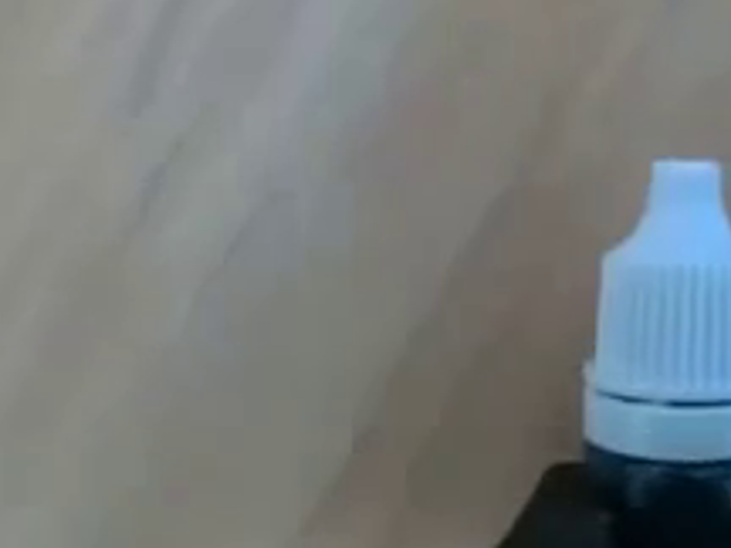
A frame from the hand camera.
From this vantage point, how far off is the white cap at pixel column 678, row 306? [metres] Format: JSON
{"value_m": 0.089}
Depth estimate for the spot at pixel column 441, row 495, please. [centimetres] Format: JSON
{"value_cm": 11.0}
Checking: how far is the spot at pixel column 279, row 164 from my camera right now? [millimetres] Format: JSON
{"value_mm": 109}
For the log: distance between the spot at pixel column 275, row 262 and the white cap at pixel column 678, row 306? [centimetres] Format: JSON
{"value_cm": 4.0}
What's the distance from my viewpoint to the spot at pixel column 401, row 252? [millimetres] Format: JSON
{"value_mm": 108}
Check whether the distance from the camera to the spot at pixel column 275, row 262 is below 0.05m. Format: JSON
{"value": false}
